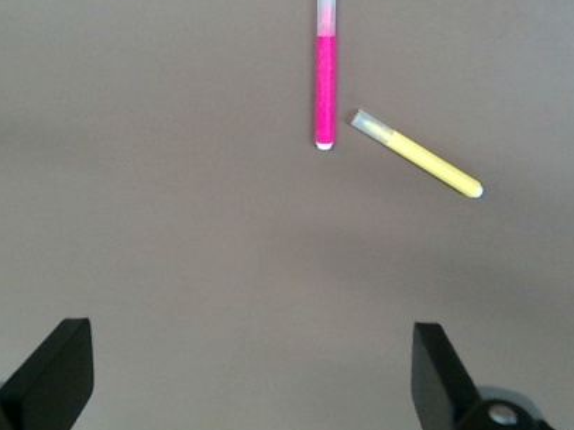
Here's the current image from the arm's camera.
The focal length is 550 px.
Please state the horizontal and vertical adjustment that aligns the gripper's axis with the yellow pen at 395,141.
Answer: right by 10.1 centimetres; up by 2.0 centimetres
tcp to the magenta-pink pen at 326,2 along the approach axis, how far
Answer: about 30.1 centimetres
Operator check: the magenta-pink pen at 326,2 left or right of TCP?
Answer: right
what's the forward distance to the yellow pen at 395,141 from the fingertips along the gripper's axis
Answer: about 31.0 centimetres
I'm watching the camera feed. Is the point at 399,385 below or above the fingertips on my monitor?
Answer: below
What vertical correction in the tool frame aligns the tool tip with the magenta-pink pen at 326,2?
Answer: up by 13.7 centimetres
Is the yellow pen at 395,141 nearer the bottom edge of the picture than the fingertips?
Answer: no
